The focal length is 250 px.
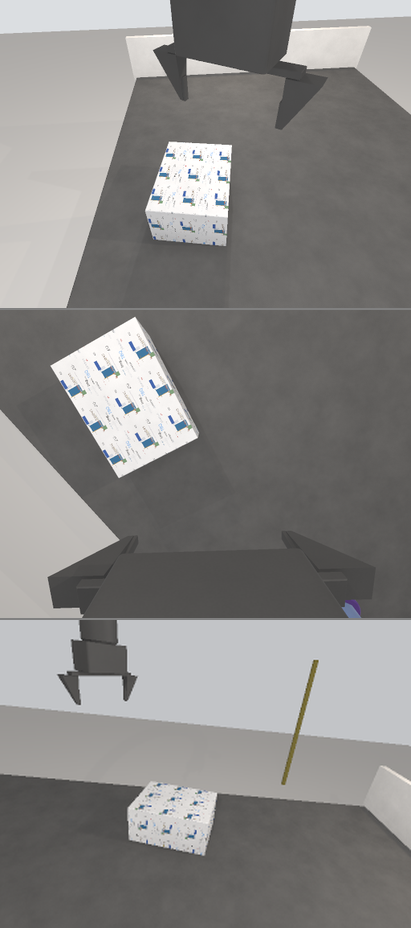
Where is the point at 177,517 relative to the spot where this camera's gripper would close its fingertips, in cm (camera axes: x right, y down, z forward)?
(-5.9, 6.2, 33.9)

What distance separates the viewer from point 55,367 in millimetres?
351

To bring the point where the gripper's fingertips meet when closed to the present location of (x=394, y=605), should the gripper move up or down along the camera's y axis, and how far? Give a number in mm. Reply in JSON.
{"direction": "down", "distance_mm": 268}

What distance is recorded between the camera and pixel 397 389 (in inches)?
17.66

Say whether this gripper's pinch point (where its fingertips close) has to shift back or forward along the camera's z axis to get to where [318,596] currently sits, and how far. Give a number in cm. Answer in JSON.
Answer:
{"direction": "back", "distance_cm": 8.5}

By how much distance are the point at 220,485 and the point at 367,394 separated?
31.6cm

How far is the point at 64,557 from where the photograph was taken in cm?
147.9

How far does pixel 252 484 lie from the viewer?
1.595ft

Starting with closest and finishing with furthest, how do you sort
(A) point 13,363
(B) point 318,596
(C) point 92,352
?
1. (B) point 318,596
2. (C) point 92,352
3. (A) point 13,363

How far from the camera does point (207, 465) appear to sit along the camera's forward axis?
477 mm

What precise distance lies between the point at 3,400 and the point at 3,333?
11.4cm

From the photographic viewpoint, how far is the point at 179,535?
0.509 metres

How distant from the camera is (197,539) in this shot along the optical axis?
1.679 feet

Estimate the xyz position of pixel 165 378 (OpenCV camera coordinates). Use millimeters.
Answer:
(-57, -123, 355)

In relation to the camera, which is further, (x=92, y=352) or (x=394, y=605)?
(x=394, y=605)

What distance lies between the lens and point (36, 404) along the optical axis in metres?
0.451

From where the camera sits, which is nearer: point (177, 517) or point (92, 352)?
point (92, 352)

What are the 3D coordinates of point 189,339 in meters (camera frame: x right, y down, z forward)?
(-0.027, -0.216, 0.428)

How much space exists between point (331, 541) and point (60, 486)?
54.43 inches

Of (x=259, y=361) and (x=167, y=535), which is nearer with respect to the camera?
(x=259, y=361)

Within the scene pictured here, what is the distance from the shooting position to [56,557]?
4.852ft

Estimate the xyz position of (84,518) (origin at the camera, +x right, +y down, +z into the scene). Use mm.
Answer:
(-702, 317, 1426)

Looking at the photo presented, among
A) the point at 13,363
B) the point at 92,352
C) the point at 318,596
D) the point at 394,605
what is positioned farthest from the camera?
the point at 394,605

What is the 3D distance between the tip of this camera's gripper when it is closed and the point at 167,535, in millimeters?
370

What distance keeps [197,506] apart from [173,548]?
4.13 inches

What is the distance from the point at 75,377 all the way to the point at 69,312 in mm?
153

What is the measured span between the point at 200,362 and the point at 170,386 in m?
0.112
